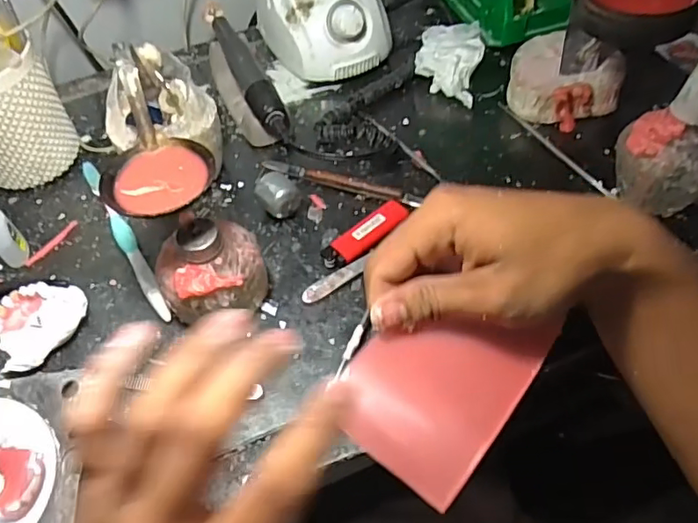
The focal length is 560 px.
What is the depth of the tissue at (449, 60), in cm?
54.6
